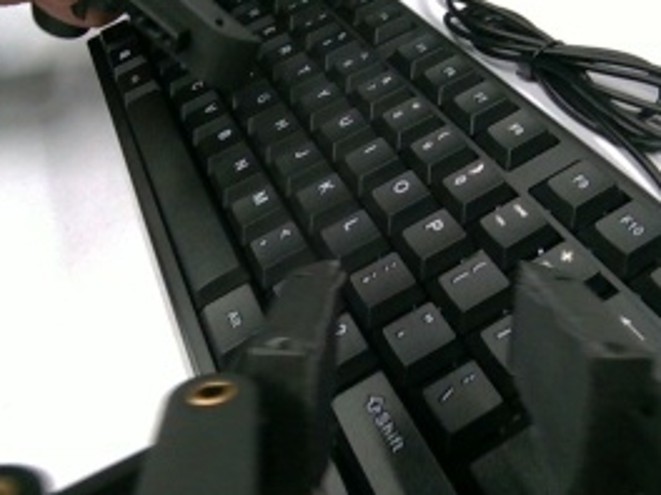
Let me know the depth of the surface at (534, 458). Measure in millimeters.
106 millimeters
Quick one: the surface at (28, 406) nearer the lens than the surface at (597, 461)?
no
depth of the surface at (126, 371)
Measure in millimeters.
166 millimeters
